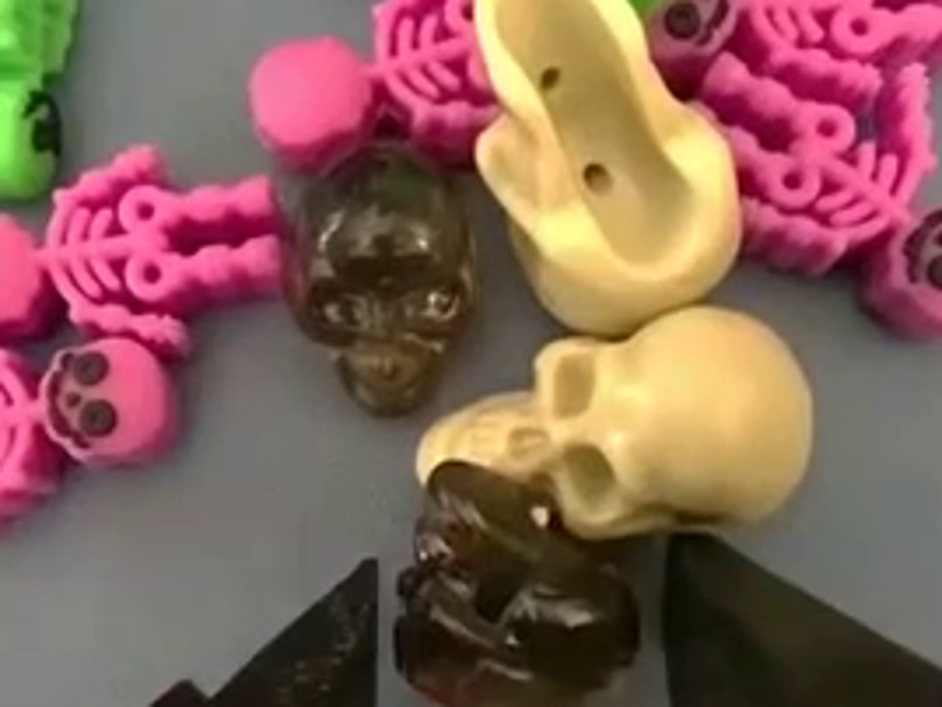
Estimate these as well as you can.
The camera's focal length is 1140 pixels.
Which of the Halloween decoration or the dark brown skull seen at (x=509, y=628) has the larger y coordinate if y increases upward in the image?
The Halloween decoration

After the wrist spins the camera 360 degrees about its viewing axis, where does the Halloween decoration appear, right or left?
Left

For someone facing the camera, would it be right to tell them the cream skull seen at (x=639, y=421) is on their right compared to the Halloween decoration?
No

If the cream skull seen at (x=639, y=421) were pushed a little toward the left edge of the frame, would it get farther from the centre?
No

